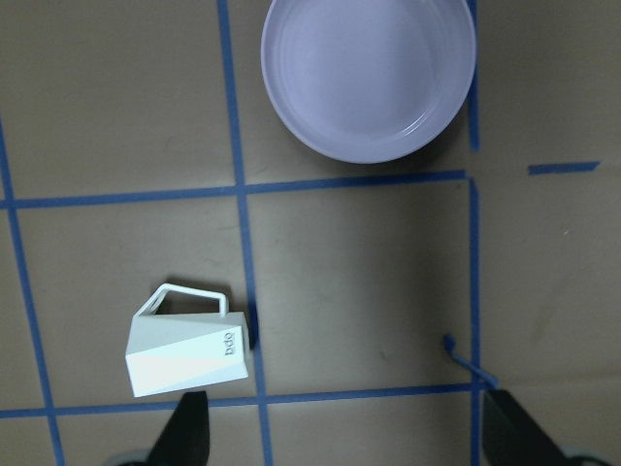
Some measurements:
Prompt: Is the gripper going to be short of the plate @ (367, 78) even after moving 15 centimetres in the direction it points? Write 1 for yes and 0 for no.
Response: 1

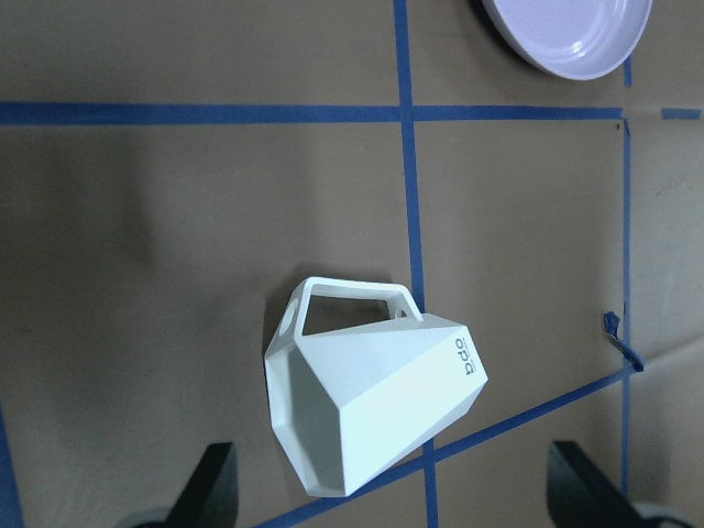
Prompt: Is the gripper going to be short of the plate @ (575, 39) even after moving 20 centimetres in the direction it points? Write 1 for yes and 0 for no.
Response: 1

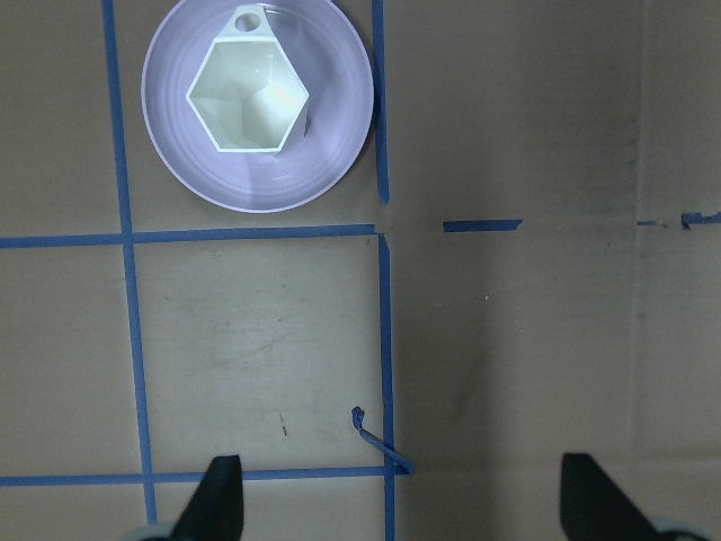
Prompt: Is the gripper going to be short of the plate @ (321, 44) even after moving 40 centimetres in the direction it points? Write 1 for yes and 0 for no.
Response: 0

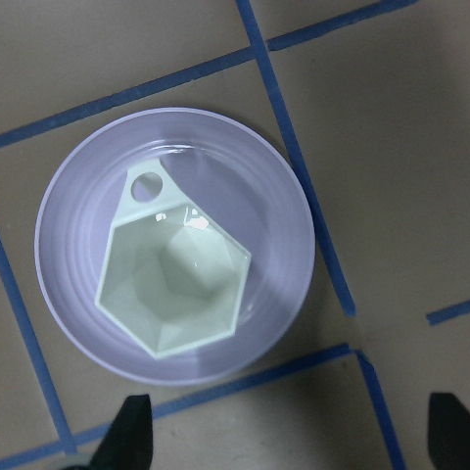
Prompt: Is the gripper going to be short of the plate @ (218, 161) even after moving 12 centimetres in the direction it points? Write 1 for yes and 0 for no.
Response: 1

